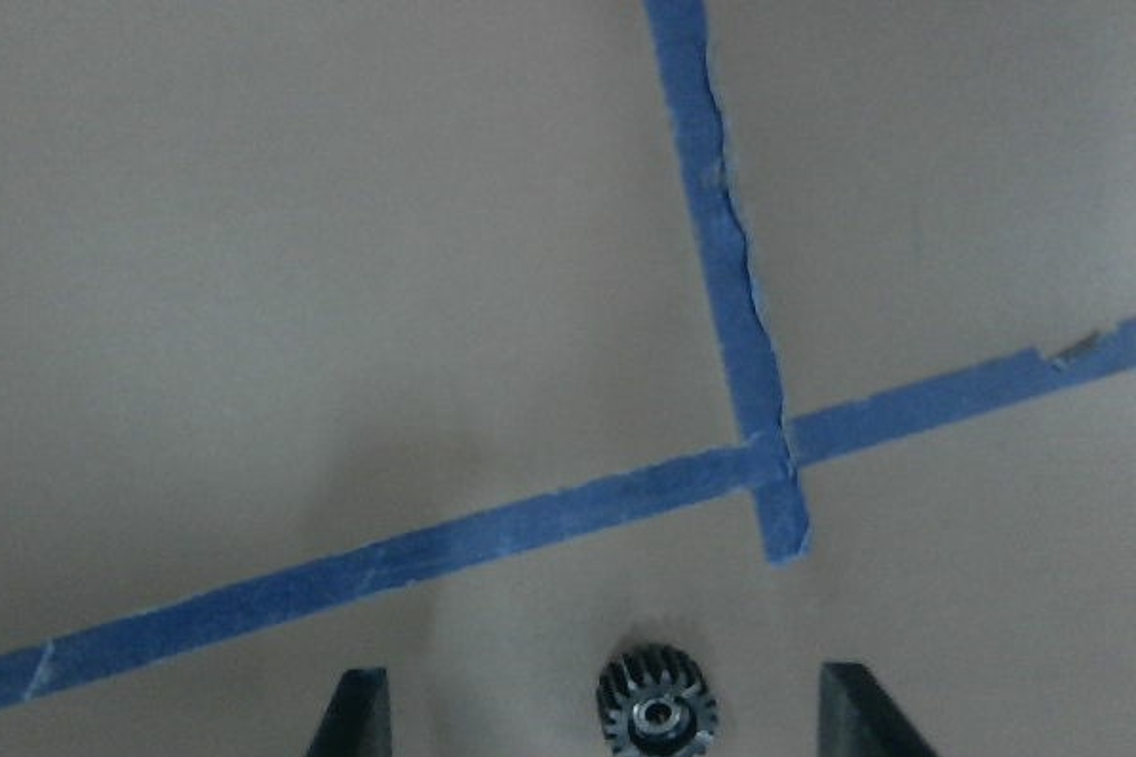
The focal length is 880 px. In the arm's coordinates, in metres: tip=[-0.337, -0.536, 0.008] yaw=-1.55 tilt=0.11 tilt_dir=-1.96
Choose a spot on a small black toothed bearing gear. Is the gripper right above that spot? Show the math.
Small black toothed bearing gear: at (655, 702)
Where the gripper would land: (592, 674)
Gap right in the picture ≈ 0.011 m
Gap up in the picture ≈ -0.004 m
Picture right, in the arm's axes = (cos(yaw), sin(yaw)) = (cos(-1.55), sin(-1.55)) = (0.021, -1.000)
Picture up, in the arm's axes = (-sin(yaw), cos(yaw)) = (1.000, 0.021)
Move = gap right * picture right + gap up * picture up = 0.011 * (0.021, -1.000) + (-0.004) * (1.000, 0.021) = (-0.004, -0.011) m
Goal = tip + move = (-0.337, -0.536) + (-0.004, -0.011) = (-0.341, -0.547) m
Length of the move = sqrt((-0.004)^2 + (-0.011)^2) = 0.012 m
Lined up (within 0.02 m)? 0.012 < 0.02, so yes
